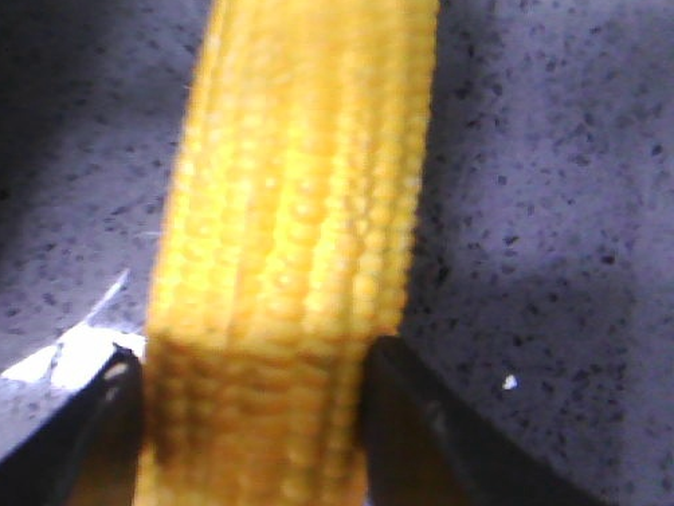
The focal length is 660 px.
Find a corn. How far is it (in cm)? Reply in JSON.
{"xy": [281, 269], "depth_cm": 11.4}
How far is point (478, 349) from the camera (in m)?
0.153
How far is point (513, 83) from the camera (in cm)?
15.6
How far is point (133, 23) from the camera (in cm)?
17.4
